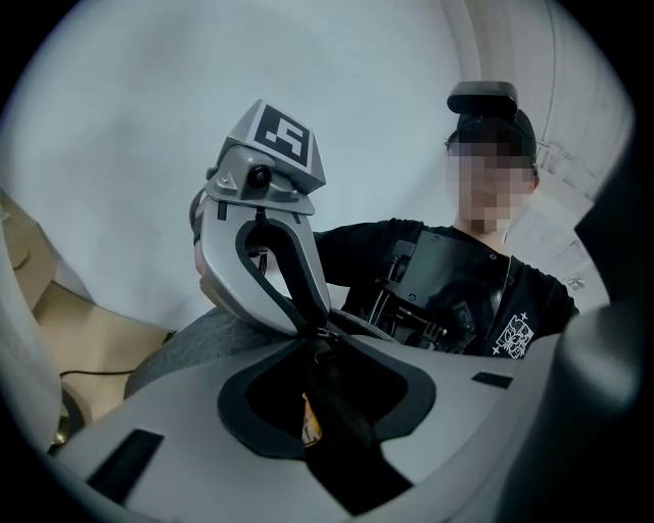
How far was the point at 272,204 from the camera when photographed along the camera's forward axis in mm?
118

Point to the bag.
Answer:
(342, 419)

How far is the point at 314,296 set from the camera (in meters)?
0.116

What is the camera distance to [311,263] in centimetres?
12.3

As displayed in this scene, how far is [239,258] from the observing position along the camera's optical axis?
100 mm

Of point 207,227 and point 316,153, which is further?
point 316,153

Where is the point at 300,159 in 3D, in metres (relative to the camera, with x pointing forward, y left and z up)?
(0.118, 0.021, 0.087)

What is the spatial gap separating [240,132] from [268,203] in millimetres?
64

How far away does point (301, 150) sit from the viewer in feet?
0.392

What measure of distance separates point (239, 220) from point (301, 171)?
0.064m

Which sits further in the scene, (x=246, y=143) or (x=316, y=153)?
(x=316, y=153)

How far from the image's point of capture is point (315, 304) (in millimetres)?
114

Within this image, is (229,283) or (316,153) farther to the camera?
(316,153)

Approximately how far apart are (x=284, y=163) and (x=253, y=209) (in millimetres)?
44

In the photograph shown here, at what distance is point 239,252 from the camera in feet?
0.332

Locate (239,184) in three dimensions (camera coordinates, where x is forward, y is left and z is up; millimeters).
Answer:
(100, 64, 57)

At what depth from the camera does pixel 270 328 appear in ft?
0.311

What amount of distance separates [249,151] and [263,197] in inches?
1.47
